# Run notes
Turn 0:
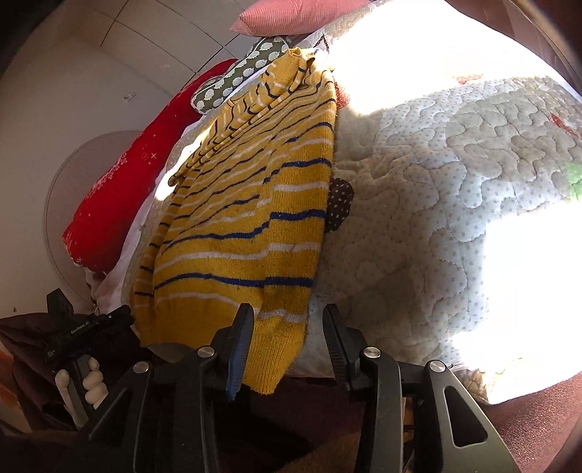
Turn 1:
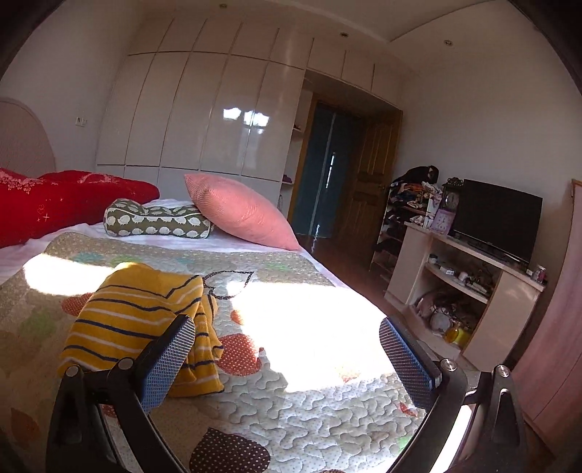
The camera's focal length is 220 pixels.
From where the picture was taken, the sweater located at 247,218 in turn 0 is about 7.2 in away.
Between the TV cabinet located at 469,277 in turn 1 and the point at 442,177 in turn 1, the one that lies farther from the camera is the point at 442,177 in turn 1.
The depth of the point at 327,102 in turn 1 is 100.6 in.
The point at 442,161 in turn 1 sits 63.1 in from the camera.
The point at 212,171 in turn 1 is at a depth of 79.2 in.
